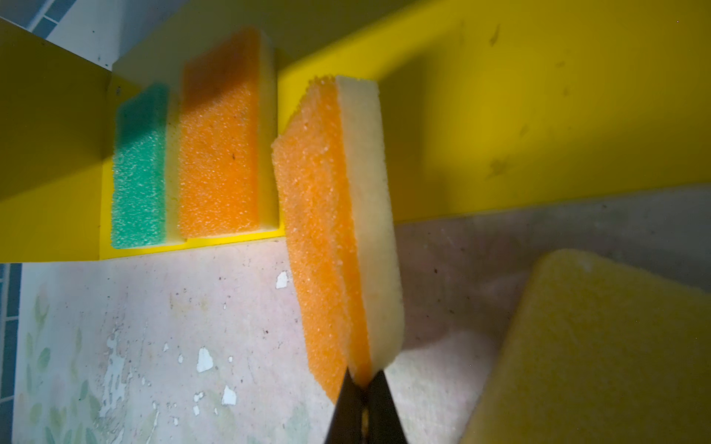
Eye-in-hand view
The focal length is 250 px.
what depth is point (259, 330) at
6.9 inches.
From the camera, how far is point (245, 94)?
5.6 inches.
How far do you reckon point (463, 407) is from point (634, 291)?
3.2 inches.
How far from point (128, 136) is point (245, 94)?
5.4 inches.
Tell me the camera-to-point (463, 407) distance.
4.6 inches.
